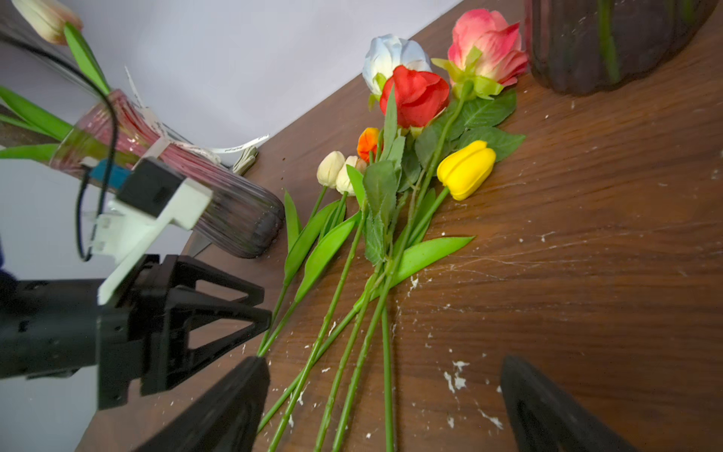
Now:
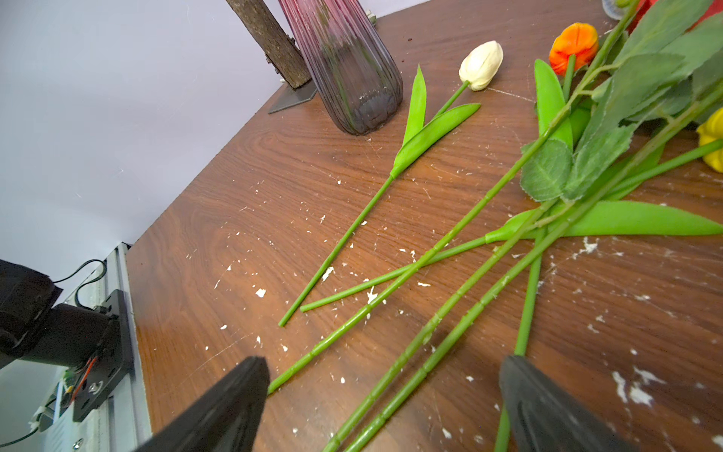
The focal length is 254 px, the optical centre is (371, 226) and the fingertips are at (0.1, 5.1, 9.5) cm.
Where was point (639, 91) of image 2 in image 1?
[390, 178]
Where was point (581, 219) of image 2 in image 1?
[399, 267]
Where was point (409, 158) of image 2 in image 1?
[296, 263]
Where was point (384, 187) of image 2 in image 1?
[281, 297]
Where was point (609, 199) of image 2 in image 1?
[411, 245]
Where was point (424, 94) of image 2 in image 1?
[294, 208]
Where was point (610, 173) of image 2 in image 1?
[405, 228]
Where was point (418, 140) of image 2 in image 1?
[298, 247]
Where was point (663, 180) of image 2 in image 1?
[439, 216]
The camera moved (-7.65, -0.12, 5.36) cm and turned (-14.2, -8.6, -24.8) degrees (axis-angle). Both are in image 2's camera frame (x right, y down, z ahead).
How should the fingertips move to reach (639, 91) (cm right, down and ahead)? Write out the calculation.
Match in image 1: (390, 178)
Lens distortion: small
With the camera's turn undone = (390, 178) rotated by (14.2, 8.6, 24.8) degrees = (466, 131)
Disparity in x = 466 - 639 = -173 px
Pixels from centre = 466 - 371 = 95 px
Depth = (focal length * move right - pixels from centre * move ahead) / disparity = (254 * (-7.65) - 95 * 5.36) / (-173) = (-1943.1 - 509.2) / (-173) = -2452.3 / (-173) = 14.2 cm
Right of the camera ~ 15.1 cm
Down from the camera ~ -7.1 cm
From the fingertips = (right, down, depth) - fingertips = (15.1, -7.1, 14.2) - (0.1, 5.1, 9.5) = (15.0, -12.2, 4.7) cm
Would the fingertips close on that exact spot? no
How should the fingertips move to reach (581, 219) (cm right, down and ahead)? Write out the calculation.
Match in image 1: (399, 267)
Lens distortion: small
With the camera's turn undone = (399, 267) rotated by (14.2, 8.6, 24.8) degrees = (430, 222)
Disparity in x = 430 - 581 = -151 px
Pixels from centre = 430 - 371 = 59 px
Depth = (focal length * move right - pixels from centre * move ahead) / disparity = (254 * (-7.65) - 59 * 5.36) / (-151) = (-1943.1 - 316.24) / (-151) = -2259.34 / (-151) = 15.0 cm
Right of the camera = (x - centre x) * depth / focal length = (581 - 371) * 15.0 / 254 = 12.4 cm
Down from the camera = (y - centre y) * depth / focal length = (219 - 226) * 15.0 / 254 = -0.4 cm
From the fingertips = (right, down, depth) - fingertips = (12.4, -0.4, 15.0) - (0.1, 5.1, 9.5) = (12.3, -5.5, 5.5) cm
Would the fingertips close on that exact spot? no
